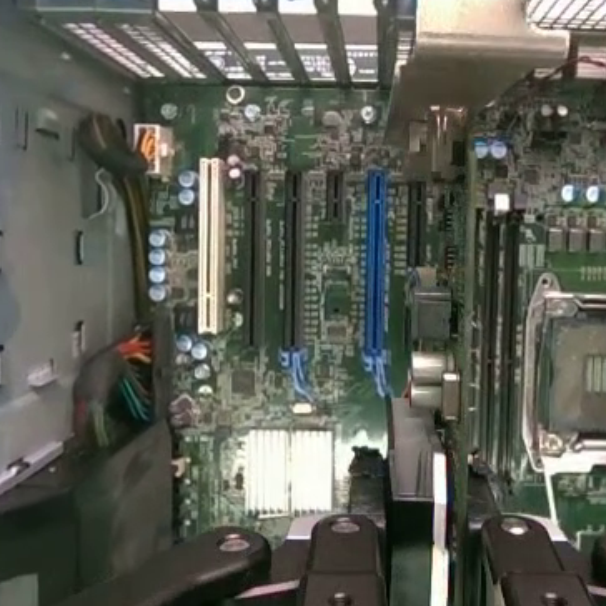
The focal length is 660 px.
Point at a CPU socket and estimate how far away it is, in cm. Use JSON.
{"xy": [600, 405], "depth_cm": 33.6}
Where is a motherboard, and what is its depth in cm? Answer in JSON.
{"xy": [596, 227], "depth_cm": 33.3}
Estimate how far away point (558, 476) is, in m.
0.34
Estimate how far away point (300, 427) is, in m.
0.34
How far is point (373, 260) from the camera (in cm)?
32.9
